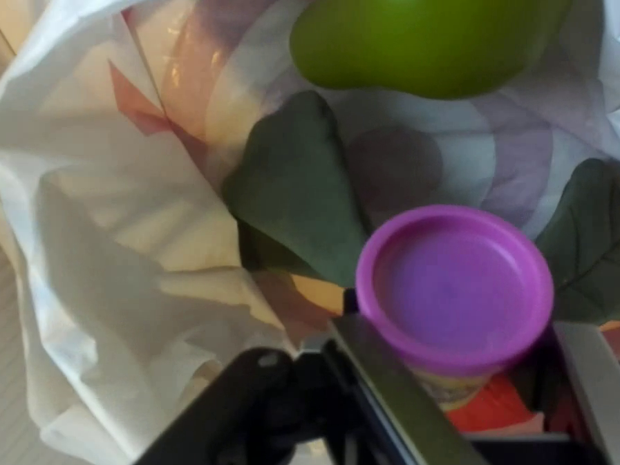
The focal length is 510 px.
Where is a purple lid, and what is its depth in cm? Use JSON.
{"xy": [457, 289], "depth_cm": 13.4}
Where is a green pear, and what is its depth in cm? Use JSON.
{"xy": [428, 41], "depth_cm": 13.4}
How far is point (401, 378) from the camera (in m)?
0.101
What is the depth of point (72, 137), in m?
0.181
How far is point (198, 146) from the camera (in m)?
0.231
